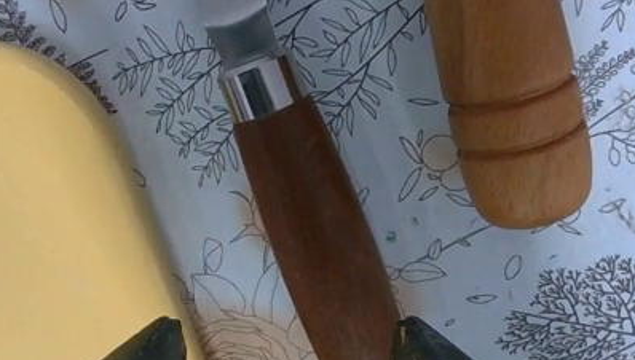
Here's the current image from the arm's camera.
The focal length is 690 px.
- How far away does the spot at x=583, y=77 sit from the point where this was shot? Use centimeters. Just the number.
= 17.1
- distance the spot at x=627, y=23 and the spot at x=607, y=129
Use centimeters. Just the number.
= 2.5
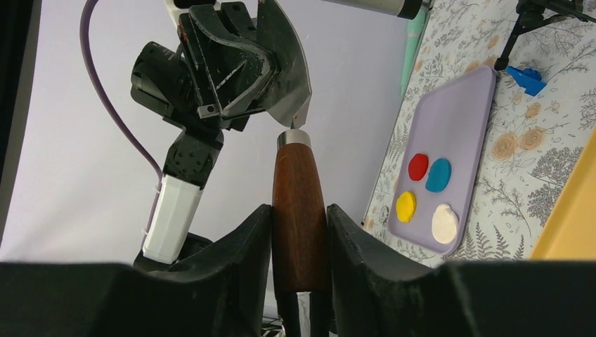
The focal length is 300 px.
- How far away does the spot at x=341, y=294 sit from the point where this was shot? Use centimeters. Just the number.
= 10.1
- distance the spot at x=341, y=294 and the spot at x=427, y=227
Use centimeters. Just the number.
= 47.4
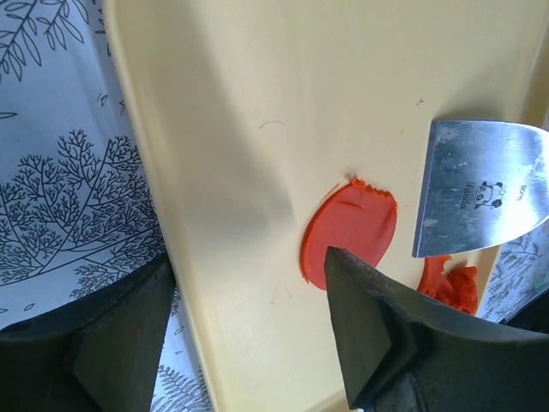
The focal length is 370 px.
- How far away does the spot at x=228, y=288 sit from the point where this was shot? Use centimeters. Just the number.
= 16.9
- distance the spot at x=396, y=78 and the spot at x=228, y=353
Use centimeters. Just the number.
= 15.5
